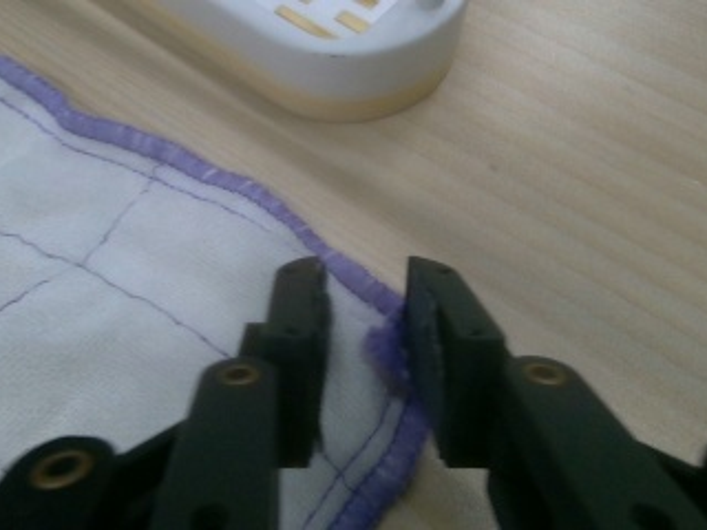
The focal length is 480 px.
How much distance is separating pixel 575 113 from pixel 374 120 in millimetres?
56

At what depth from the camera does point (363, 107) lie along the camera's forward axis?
130 mm

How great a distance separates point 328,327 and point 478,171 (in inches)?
2.63

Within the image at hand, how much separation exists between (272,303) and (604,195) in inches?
3.76

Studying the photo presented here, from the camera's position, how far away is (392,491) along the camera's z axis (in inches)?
3.48

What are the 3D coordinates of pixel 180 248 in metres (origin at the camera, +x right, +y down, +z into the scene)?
(-0.046, -0.004, 0.122)

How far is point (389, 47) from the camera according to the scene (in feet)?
0.37

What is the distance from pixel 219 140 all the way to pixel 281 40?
0.110ft

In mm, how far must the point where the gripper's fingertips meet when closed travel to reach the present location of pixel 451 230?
33

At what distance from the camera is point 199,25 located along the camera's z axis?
0.437 ft

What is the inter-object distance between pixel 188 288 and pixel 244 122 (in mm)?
58

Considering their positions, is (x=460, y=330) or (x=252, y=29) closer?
(x=460, y=330)

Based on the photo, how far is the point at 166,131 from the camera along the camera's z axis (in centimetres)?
13.6

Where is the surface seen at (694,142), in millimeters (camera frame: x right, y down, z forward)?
(91, -33, 136)

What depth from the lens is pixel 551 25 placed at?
0.493 ft

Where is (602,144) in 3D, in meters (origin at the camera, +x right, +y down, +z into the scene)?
(0.067, -0.033, 0.135)

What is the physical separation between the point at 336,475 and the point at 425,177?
0.260 feet

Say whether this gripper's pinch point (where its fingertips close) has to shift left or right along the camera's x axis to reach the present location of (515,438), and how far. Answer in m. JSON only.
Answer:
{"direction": "right", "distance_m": 0.021}

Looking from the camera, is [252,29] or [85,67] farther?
[85,67]

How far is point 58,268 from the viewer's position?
0.11 metres

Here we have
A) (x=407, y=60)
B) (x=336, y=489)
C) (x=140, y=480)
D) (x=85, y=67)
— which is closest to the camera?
(x=140, y=480)

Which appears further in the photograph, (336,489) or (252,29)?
(252,29)

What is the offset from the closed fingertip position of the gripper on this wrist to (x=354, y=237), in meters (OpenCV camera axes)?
(0.000, -0.016, 0.012)

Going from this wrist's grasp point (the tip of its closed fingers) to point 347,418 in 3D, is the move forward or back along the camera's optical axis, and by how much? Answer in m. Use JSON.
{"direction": "back", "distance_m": 0.023}

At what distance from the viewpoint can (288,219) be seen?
0.411 feet

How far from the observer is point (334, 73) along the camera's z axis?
0.390ft

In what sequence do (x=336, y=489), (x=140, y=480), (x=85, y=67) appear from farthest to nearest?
(x=85, y=67) > (x=336, y=489) > (x=140, y=480)
